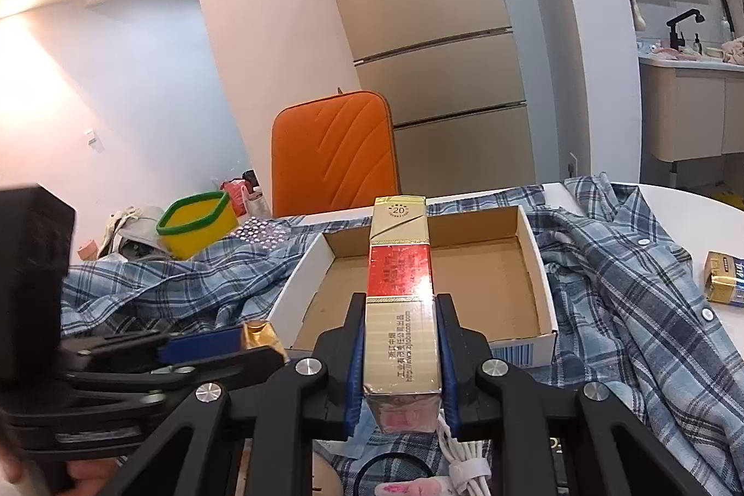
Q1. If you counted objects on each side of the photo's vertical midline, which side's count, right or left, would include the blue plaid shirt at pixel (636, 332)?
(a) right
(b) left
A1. a

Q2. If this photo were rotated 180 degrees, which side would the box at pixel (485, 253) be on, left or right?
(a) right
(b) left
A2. b

